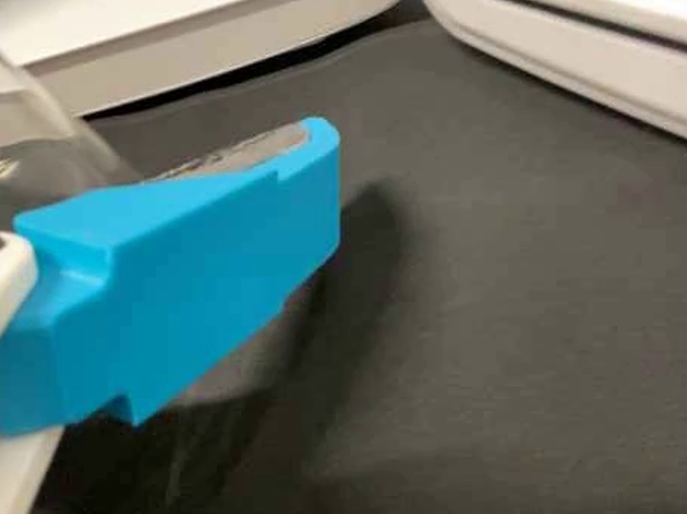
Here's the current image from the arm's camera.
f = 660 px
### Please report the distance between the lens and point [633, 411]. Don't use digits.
Thirteen centimetres.

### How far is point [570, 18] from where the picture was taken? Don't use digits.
Eighteen centimetres.

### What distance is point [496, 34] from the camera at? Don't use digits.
Twenty centimetres.

